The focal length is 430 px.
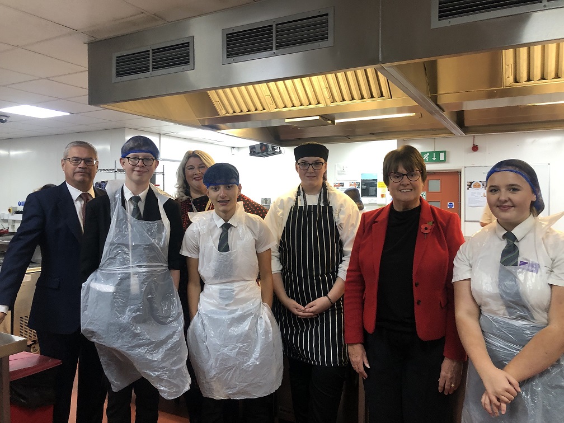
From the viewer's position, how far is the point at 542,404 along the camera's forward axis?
1291 mm

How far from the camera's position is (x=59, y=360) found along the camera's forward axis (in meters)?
2.04

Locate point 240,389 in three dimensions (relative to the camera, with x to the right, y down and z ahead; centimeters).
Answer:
(-19, 81, 195)

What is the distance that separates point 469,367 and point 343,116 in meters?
1.28

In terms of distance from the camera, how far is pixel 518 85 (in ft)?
6.07

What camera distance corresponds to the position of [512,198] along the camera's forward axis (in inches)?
53.9

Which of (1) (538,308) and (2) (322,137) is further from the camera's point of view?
(2) (322,137)

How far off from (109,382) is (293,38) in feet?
5.87

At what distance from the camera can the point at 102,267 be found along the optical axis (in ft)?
6.18

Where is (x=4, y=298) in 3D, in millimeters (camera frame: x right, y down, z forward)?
(-1238, 388, 1905)

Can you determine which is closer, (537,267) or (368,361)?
(537,267)

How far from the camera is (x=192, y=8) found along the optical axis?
2219 millimetres

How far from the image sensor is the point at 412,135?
251 cm

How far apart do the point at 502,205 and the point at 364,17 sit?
2.99ft

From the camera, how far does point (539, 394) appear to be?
4.26 feet

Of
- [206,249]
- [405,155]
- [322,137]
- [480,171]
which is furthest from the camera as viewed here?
[480,171]

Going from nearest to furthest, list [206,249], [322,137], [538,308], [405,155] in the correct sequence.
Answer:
1. [538,308]
2. [405,155]
3. [206,249]
4. [322,137]

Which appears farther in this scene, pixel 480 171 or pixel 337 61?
pixel 480 171

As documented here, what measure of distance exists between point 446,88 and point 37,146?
752 centimetres

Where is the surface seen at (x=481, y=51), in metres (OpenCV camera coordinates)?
(0.71, -0.57, 1.51)

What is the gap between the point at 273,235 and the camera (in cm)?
214

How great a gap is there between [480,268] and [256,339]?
1.02 meters

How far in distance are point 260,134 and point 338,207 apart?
2.92 feet
